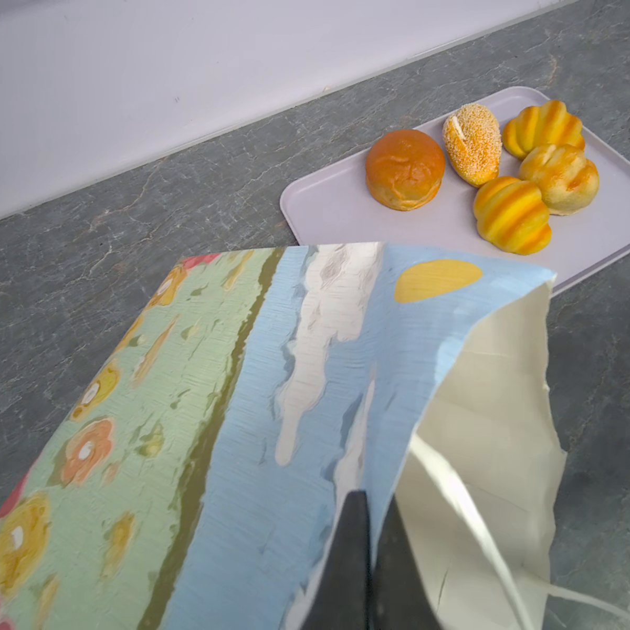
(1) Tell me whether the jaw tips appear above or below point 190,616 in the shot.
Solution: Above
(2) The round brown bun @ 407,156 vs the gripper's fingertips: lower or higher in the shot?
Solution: Higher
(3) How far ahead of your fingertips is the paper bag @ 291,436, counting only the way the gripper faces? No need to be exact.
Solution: About 6 centimeters
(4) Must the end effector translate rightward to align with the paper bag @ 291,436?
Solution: No
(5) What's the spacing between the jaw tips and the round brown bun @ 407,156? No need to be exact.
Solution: About 36 centimeters
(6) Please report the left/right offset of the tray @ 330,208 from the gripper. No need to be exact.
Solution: 3 centimeters to the left
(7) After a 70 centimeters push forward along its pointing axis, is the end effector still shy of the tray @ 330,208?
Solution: No
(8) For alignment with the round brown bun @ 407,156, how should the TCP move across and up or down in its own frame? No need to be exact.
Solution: 5 centimeters to the right, then 6 centimeters up
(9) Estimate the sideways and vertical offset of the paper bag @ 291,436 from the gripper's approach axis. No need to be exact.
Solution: 3 centimeters to the left, then 4 centimeters down
